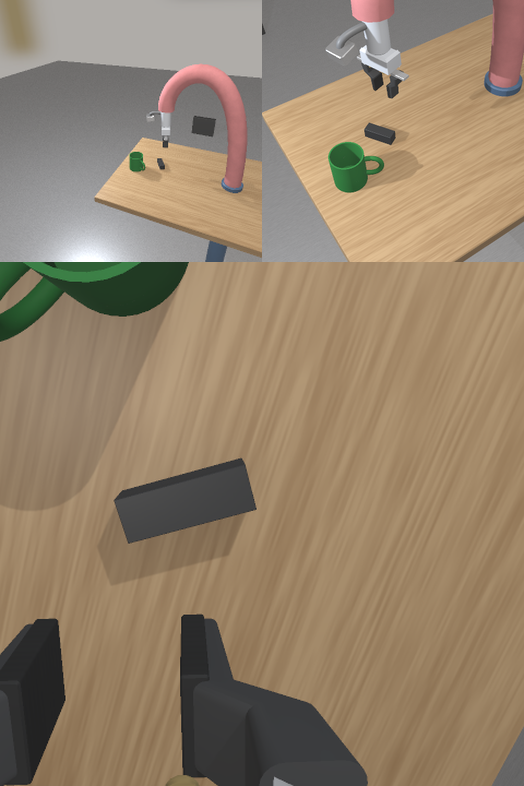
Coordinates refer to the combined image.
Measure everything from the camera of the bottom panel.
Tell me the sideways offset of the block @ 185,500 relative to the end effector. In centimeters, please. That's 1.7 cm right.
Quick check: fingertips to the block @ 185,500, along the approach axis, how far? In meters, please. Close to 0.108 m.
